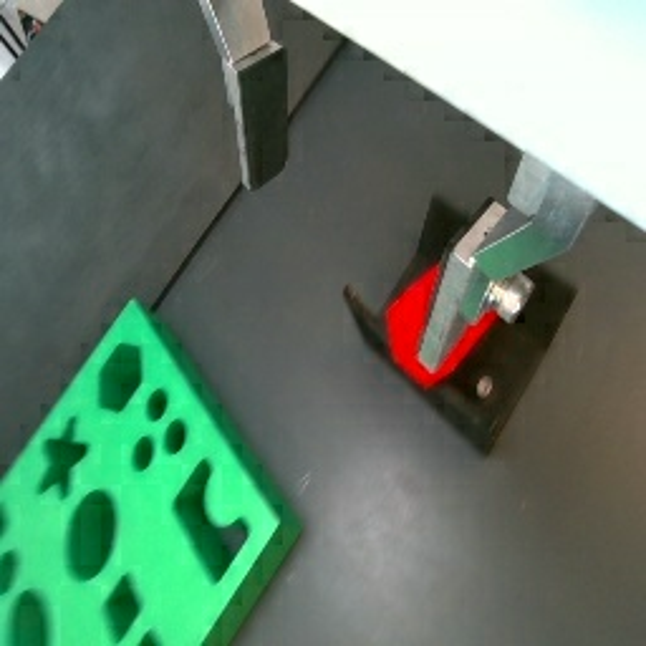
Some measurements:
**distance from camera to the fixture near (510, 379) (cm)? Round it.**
30

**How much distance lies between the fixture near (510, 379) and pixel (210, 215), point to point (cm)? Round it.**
33

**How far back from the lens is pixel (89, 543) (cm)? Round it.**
35

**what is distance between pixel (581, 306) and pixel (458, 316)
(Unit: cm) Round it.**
25

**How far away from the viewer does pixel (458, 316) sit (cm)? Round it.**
11

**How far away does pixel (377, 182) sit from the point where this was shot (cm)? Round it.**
40

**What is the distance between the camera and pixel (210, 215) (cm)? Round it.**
44

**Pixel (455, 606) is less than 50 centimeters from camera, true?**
yes

